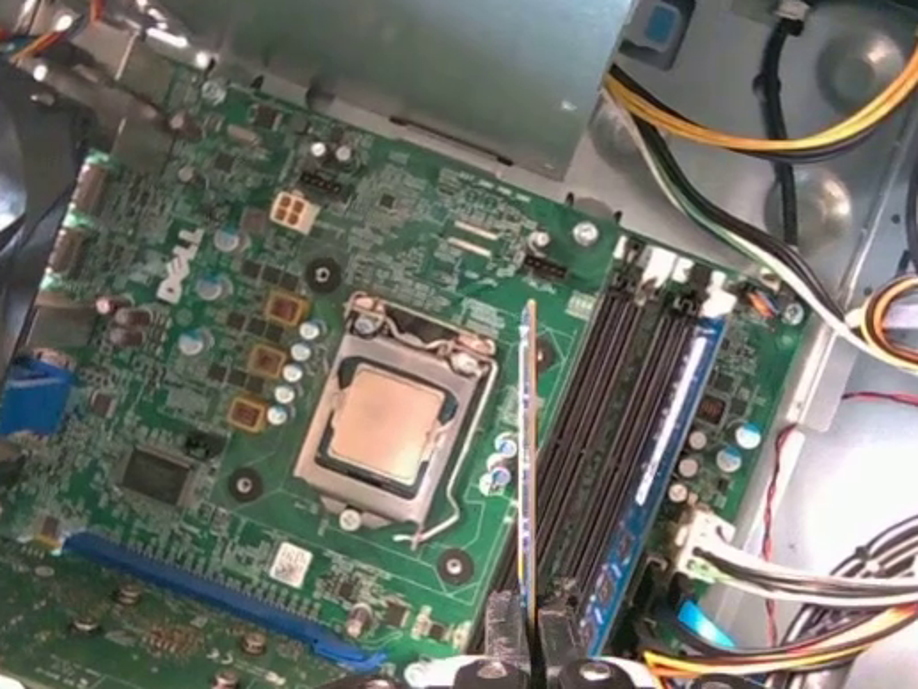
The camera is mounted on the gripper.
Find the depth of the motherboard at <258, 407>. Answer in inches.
9.0 in

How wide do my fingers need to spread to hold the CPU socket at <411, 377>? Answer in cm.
5.0 cm

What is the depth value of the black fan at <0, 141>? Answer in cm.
16.8 cm

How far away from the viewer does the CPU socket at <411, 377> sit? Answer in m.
0.228 m

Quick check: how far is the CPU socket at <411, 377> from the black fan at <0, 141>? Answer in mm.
126 mm

